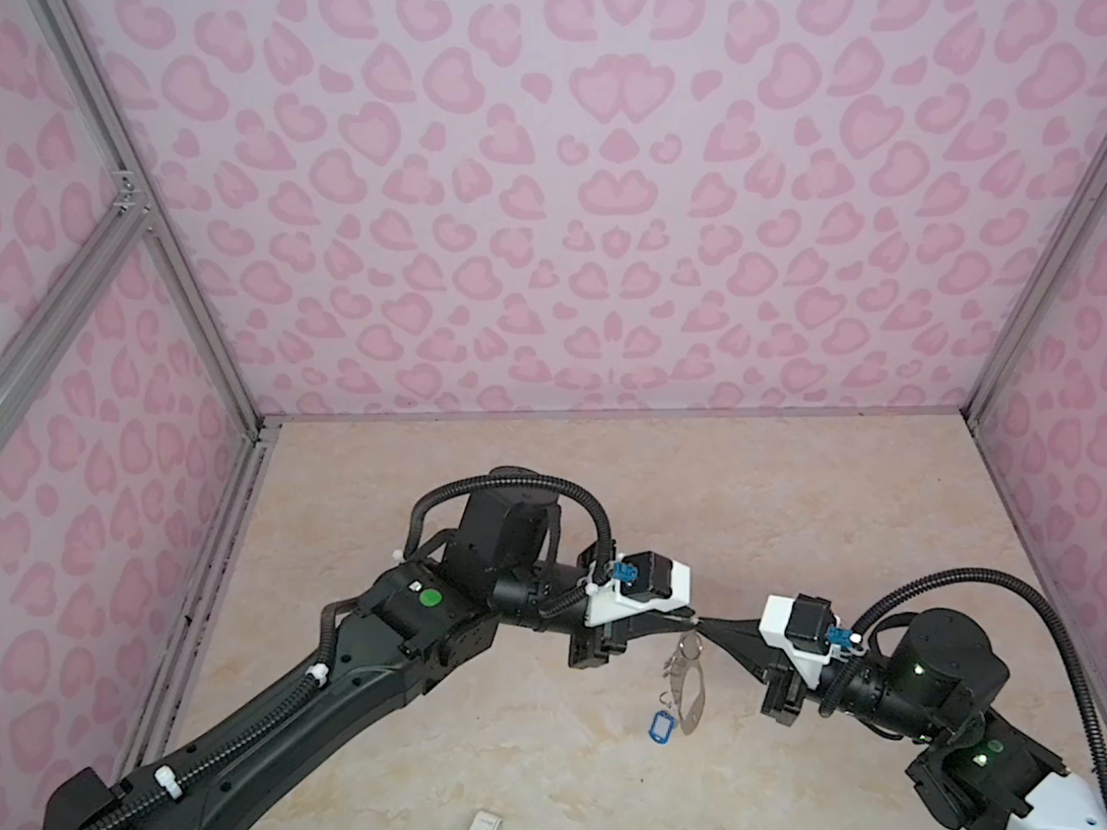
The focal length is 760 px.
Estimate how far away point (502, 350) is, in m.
1.162
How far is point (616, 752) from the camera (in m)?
0.888
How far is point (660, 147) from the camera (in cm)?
93.6
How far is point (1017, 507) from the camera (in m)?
1.163
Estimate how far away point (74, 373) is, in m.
0.860
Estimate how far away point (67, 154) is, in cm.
83.9
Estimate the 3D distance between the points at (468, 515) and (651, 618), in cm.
17.8
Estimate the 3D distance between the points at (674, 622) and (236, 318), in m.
0.824
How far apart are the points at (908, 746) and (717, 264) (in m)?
0.662
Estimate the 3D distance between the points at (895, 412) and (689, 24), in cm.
69.4
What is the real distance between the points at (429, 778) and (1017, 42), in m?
1.056
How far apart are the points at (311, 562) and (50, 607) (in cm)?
31.1
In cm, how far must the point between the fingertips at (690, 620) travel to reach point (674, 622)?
2.8
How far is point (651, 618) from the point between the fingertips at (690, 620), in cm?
5.6
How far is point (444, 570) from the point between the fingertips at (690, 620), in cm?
22.3
